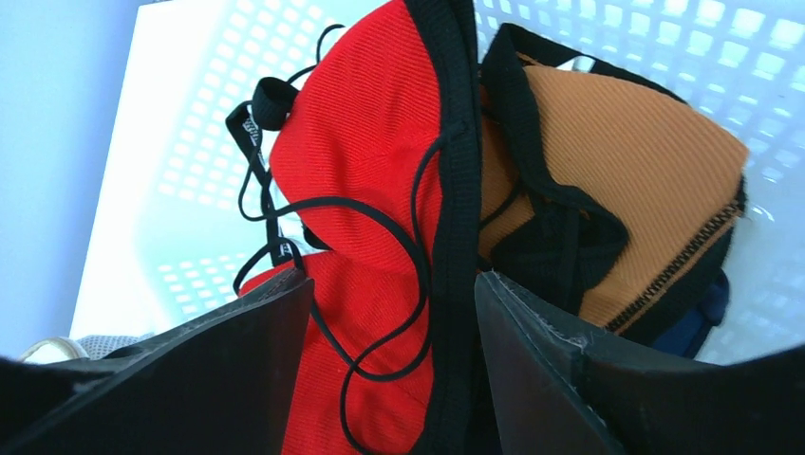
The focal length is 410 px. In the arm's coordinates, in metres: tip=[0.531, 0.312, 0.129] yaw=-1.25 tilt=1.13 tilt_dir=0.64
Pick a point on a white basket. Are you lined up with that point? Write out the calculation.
White basket: pixel (720, 49)
Spot straight below the gripper: (427, 279)
Gap right in the image ≈ 0.106 m
Gap up in the image ≈ 0.075 m
Image right, in the arm's axes = (cos(yaw), sin(yaw)) = (cos(-1.25), sin(-1.25)) = (0.315, -0.949)
Image up, in the arm's axes = (-sin(yaw), cos(yaw)) = (0.949, 0.315)
Move = gap right * image right + gap up * image up = 0.106 * (0.315, -0.949) + 0.075 * (0.949, 0.315) = (0.105, -0.077) m
Target = tip + move = (0.531, 0.312) + (0.105, -0.077) = (0.636, 0.235) m
Length of the move = sqrt(0.105^2 + (-0.077)^2) = 0.130 m
Lined up (within 0.02 m)? 0.130 >= 0.02, so no
